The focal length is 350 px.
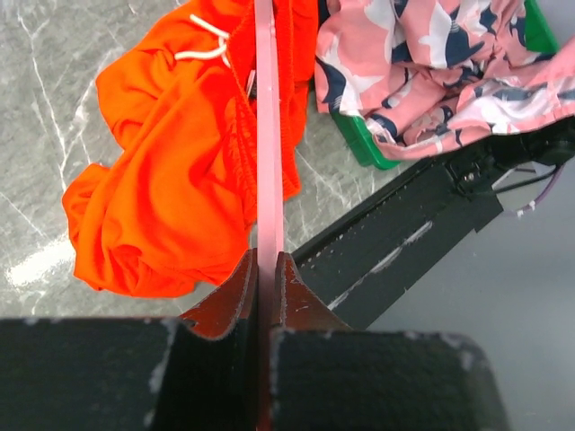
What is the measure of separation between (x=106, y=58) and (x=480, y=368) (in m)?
0.468

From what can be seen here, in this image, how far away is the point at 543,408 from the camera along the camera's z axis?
20.54 inches

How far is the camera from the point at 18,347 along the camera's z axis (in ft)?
0.106

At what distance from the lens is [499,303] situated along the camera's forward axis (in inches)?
20.32

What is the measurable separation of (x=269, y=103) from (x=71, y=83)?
0.346 meters

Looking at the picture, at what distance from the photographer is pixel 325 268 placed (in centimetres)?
44.5

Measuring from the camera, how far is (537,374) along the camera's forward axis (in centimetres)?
52.5

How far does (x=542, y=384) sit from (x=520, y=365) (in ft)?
0.165

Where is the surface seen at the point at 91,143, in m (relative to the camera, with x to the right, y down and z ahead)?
(-0.214, -0.082, 0.383)

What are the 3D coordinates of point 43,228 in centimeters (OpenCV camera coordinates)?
(-25.3, 1.1, 36.3)

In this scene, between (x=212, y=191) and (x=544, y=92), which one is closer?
(x=212, y=191)

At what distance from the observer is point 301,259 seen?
0.439m

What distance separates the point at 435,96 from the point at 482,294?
0.953 ft

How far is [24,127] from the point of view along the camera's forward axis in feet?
1.202

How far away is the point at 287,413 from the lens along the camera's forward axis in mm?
29

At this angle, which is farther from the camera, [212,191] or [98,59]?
[98,59]

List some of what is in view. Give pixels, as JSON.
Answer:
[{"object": "pink hanger", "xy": [268, 135]}]
